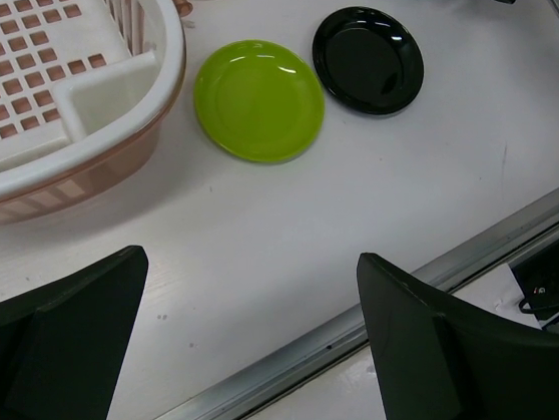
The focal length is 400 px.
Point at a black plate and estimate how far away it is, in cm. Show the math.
Pixel: (369, 63)
Edges: (326, 19), (409, 102)
Apparent size = √((409 - 326)² + (102 - 19)²) = 117 px
Actual size ≈ 14.8 cm
Depth = focal length × actual size / apparent size = 400 × 14.8 / 117 = 50.6 cm
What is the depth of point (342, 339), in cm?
42.5
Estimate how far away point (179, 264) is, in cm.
40.6
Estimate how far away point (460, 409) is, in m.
0.07
